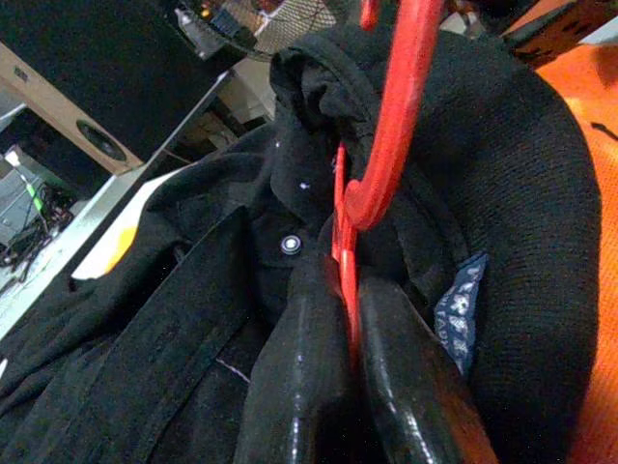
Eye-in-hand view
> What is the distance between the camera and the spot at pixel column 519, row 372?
81 mm
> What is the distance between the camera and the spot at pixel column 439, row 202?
105 mm
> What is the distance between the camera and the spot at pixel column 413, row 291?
105 mm
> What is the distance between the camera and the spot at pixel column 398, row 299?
76 mm
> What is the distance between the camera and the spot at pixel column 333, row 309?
70 mm
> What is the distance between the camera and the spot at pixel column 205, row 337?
138 mm
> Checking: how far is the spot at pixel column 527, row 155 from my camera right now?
95 mm
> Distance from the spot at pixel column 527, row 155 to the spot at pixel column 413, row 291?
44 mm
